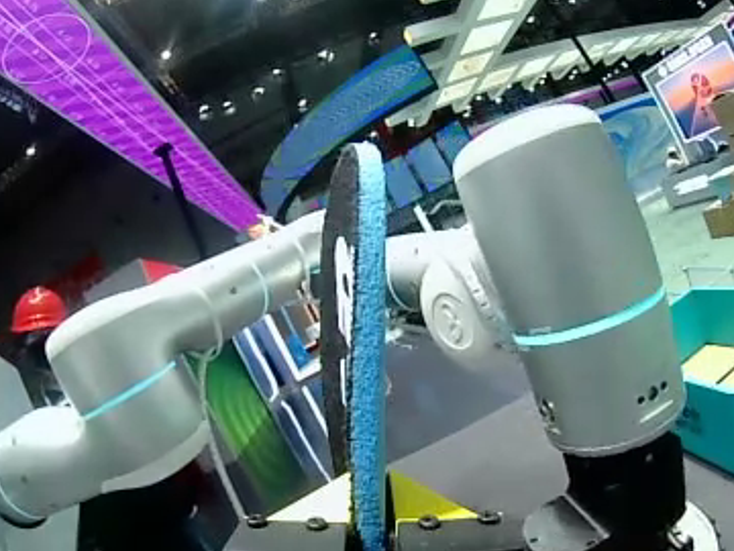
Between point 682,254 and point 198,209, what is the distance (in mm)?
7789

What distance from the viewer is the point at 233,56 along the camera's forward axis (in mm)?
6142

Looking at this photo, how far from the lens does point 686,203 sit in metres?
5.457

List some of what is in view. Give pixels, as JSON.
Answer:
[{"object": "insole", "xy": [357, 319]}]

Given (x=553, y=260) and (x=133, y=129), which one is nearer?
(x=553, y=260)

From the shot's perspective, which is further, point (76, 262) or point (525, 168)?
point (76, 262)

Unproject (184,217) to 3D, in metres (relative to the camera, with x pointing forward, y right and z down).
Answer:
(7.433, -3.338, -1.122)

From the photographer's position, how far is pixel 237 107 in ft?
23.654

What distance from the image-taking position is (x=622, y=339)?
18.0 centimetres

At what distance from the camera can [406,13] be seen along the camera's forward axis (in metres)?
6.543

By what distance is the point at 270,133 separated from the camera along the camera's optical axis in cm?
787.7

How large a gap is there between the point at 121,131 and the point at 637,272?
778.0cm

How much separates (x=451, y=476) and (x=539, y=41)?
29.868ft

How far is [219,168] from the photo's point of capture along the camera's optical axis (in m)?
7.628

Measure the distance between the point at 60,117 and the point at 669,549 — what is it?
24.942 ft

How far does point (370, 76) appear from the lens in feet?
23.892

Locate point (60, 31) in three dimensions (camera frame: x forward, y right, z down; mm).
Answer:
(4020, -4066, -3402)

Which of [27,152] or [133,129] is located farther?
[133,129]
